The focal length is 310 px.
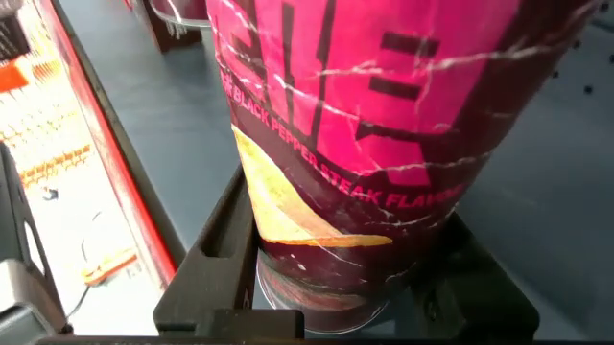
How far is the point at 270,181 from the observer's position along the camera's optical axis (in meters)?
0.067

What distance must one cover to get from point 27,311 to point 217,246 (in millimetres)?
277

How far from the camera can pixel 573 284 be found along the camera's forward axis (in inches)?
6.87

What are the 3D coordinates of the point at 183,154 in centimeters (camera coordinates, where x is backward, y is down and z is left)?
(-22.2, -1.2, 8.8)

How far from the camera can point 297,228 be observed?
0.240ft

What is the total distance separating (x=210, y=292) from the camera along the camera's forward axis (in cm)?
7.0

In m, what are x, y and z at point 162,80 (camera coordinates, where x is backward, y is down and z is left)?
(-0.274, -0.080, 0.128)

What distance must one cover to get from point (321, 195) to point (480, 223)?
176 mm

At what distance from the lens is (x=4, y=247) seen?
0.922 feet

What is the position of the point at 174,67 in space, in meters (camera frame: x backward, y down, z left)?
(-0.284, -0.095, 0.122)

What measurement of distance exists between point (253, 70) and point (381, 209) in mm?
35

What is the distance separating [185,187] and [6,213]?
0.246m

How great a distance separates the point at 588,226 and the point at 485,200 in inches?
2.40

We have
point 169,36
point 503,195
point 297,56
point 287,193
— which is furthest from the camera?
point 169,36

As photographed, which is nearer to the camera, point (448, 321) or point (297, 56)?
point (297, 56)

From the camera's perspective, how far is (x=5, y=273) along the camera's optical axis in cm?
26.4

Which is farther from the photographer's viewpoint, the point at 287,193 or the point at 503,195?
the point at 503,195

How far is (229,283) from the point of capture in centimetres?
7.3

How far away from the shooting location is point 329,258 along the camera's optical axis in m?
0.078

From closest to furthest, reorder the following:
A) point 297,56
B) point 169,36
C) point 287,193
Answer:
1. point 297,56
2. point 287,193
3. point 169,36

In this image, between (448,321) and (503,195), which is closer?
(448,321)

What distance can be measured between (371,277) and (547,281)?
15.3 cm

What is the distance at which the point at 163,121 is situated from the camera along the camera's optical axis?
24.4 cm
